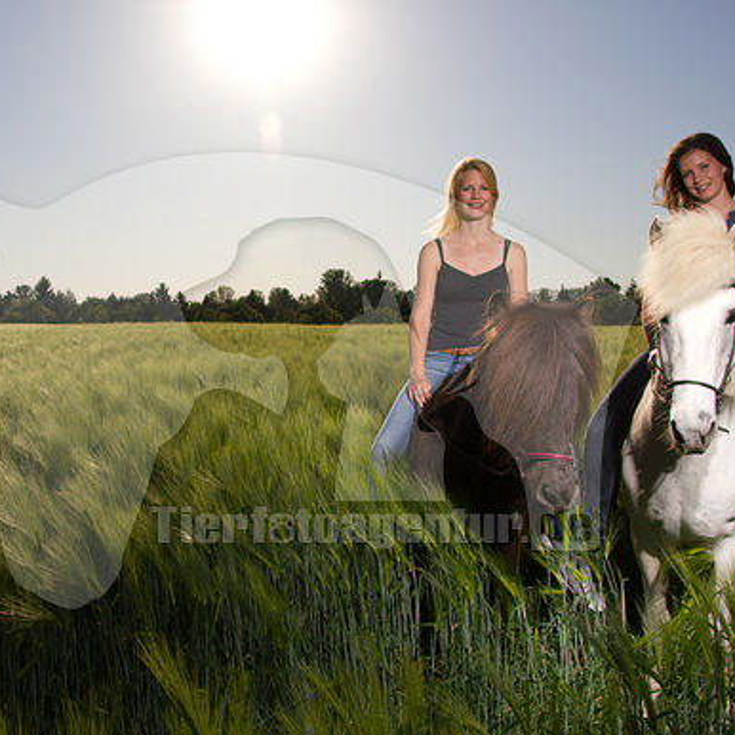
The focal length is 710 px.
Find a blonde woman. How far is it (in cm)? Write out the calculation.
Location: (452, 296)
Endpoints: (379, 463), (494, 174)
Apparent size = √((494 − 379)² + (463 − 174)²) = 311 px
Real size ≈ 107.9 cm
Distance = focal length × real size / apparent size = 710 × 107.9 / 311 = 246.3 cm
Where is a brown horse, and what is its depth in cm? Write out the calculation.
Location: (513, 417)
Endpoints: (475, 513), (558, 303)
Apparent size = √((558 − 475)² + (513 − 303)²) = 226 px
Real size ≈ 67.5 cm
Distance = focal length × real size / apparent size = 710 × 67.5 / 226 = 212.1 cm
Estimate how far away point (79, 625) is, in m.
2.282
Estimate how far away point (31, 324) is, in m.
2.537
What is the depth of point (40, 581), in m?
2.257
